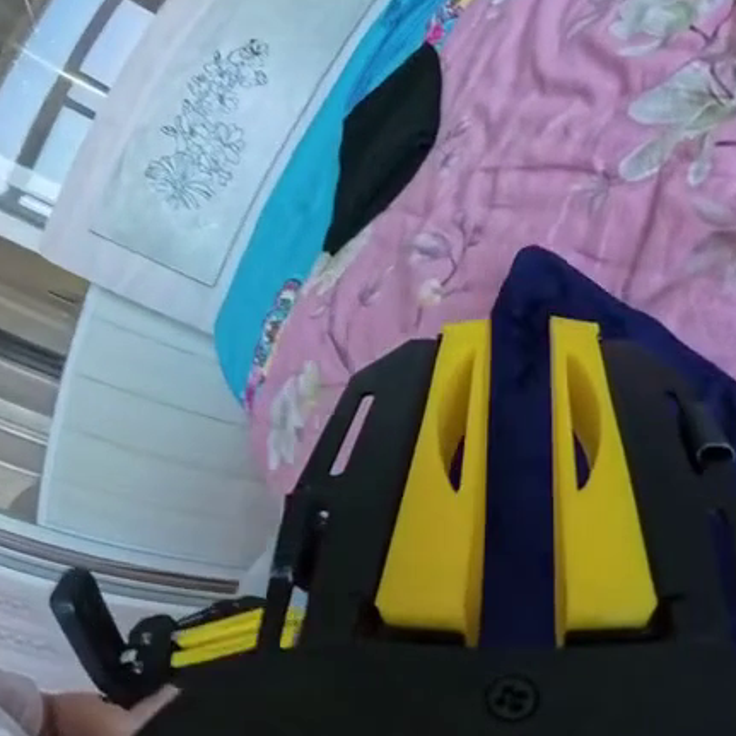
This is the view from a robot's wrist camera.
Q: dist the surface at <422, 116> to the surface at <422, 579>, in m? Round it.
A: Just about 0.58 meters.
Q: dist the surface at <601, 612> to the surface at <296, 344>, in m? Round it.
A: Just about 0.58 meters.
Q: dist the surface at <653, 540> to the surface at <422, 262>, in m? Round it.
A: Just about 0.37 meters.
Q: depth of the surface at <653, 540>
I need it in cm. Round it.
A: It's 6 centimeters away.
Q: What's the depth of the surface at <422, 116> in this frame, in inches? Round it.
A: Roughly 21 inches from the viewpoint.
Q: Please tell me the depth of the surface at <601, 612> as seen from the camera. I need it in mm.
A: It's roughly 55 millimeters from the lens.
